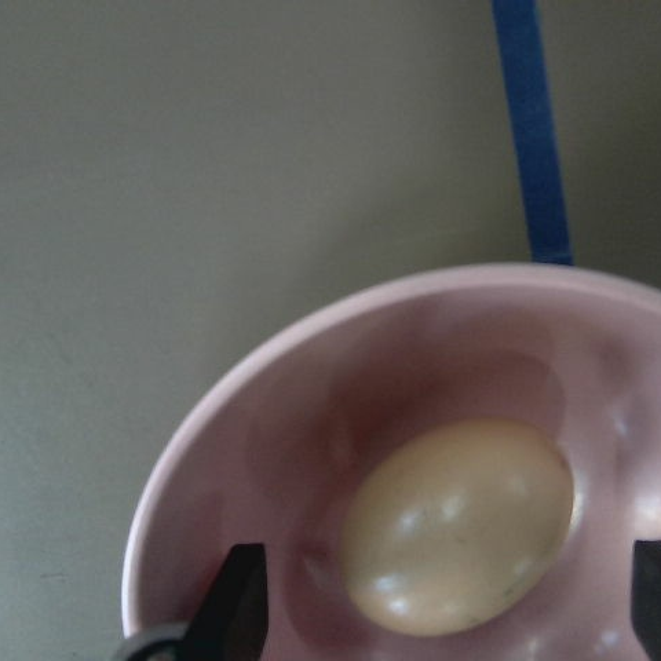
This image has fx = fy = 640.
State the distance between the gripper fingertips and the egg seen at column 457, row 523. 1.2 inches.
